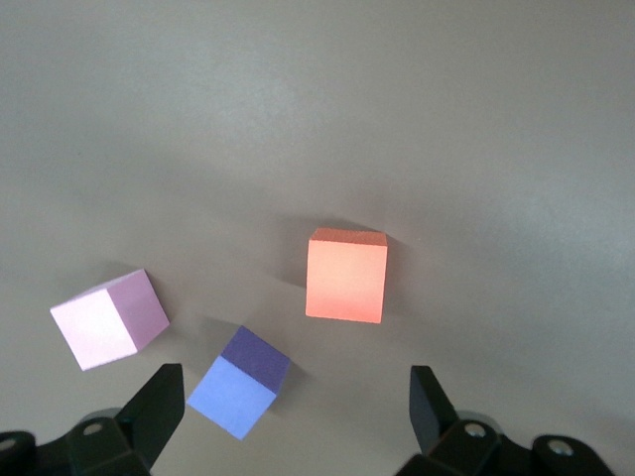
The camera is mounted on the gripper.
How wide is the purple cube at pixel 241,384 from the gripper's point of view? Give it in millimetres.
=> Around 59 millimetres.
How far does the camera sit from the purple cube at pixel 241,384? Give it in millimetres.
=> Around 325 millimetres.
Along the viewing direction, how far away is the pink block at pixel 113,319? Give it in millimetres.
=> Around 324 millimetres.
